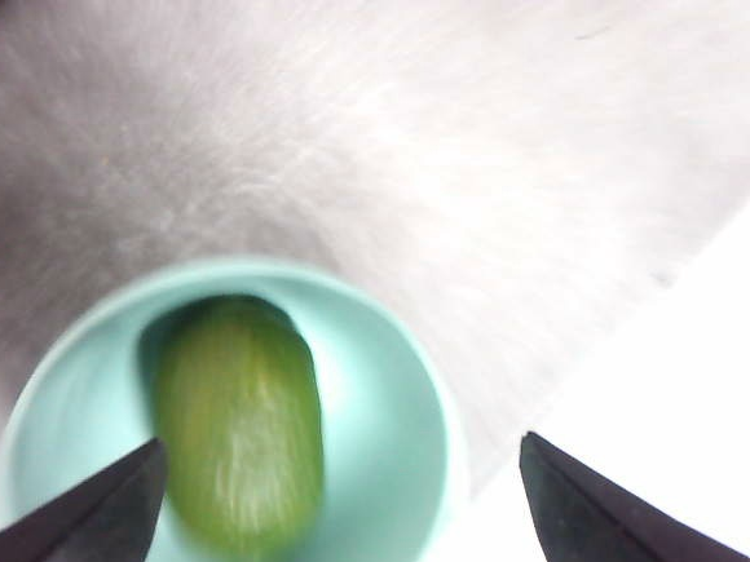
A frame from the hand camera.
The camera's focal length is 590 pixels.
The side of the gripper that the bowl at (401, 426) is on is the right.
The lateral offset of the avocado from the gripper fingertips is 0.03 m left.
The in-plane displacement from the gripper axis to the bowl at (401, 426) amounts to 0.02 m right and 0.03 m down.
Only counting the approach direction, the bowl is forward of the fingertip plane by 0.06 m.
